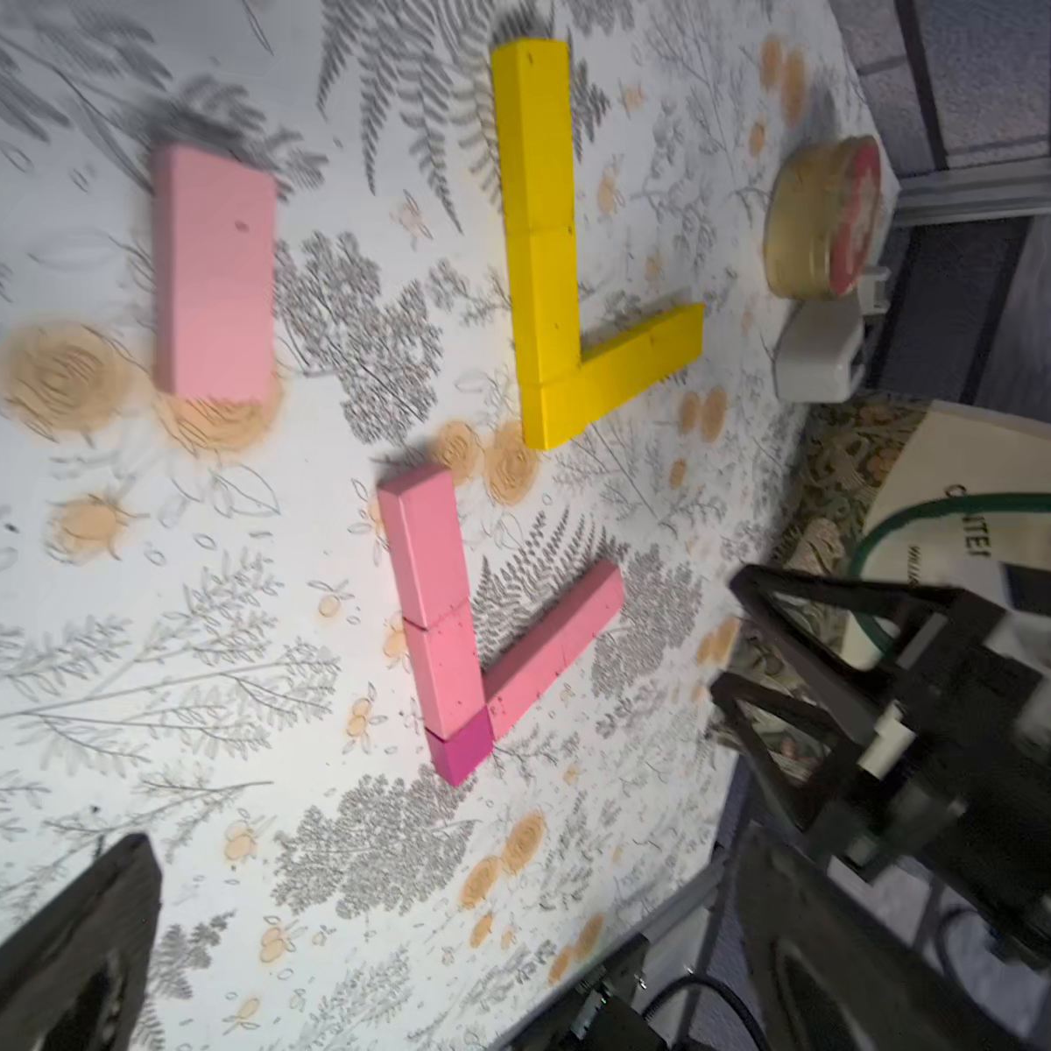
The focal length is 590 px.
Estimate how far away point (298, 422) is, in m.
0.206
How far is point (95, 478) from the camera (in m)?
0.167
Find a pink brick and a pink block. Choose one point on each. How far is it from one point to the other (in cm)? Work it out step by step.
Pink brick: at (416, 497), depth ≈ 23.2 cm
Pink block: at (217, 199), depth ≈ 15.8 cm
Offset across the image ≈ 8.8 cm
Depth offset = 23.2 - 15.8 = 7.4 cm
Total distance = √(offset across the image² + depth offset²) = √(8.8² + 7.4²) = 11.5 cm
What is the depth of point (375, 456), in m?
0.231
